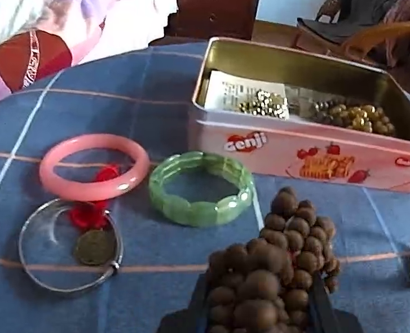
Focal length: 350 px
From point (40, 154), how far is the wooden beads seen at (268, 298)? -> 20.5 cm
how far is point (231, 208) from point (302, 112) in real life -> 16.2 cm
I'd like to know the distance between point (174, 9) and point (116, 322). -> 198.3 cm
